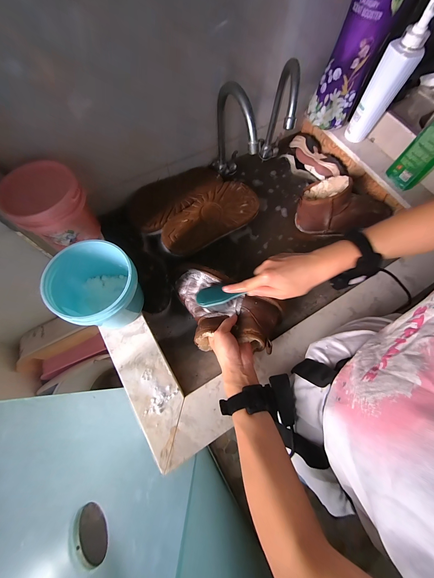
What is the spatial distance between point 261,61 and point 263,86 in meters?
0.048

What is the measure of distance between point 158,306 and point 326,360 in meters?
0.332

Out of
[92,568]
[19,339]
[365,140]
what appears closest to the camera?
[92,568]

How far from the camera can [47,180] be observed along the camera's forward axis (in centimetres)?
38.4

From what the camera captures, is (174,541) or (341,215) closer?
(174,541)

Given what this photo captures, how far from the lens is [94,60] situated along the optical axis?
37.9cm

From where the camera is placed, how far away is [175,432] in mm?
365

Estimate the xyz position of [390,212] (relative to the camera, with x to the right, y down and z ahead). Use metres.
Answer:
(0.441, -0.194, 0.582)

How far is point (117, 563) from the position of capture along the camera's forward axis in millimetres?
239

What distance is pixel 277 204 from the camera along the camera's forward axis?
0.637 metres

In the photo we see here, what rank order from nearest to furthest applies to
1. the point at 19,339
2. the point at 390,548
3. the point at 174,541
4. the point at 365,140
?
the point at 390,548
the point at 174,541
the point at 365,140
the point at 19,339

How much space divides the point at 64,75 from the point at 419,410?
62.1cm

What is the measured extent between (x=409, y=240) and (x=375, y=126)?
50.9 centimetres

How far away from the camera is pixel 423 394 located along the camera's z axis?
0.515 feet

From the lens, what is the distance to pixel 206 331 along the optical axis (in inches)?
15.82

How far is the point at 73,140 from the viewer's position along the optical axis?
448mm

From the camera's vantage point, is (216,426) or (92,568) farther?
(216,426)

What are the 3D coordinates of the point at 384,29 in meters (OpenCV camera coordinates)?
(0.344, -0.533, 0.471)

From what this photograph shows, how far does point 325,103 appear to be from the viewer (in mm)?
600

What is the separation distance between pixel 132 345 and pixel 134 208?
0.359 m

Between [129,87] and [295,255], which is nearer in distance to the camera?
[295,255]

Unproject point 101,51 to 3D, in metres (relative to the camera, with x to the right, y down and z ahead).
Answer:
(-0.187, -0.386, 0.373)

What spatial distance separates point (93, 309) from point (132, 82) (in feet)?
1.382
